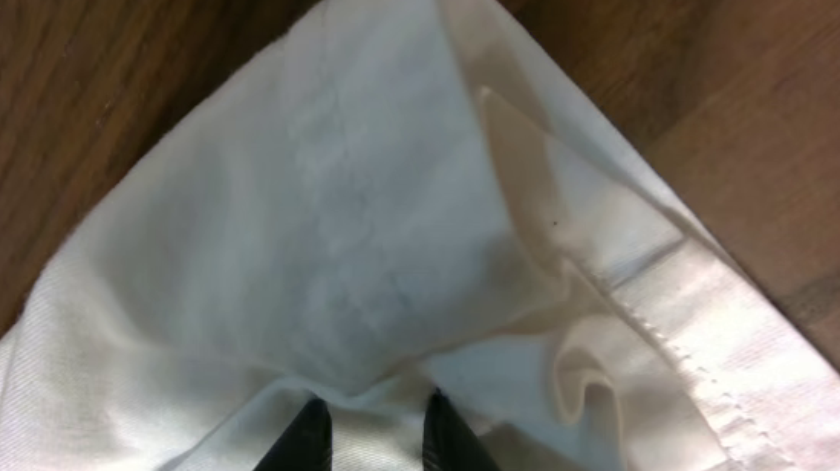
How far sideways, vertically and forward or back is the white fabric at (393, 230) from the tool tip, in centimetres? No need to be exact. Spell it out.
Right: zero centimetres, up: four centimetres and forward: zero centimetres.
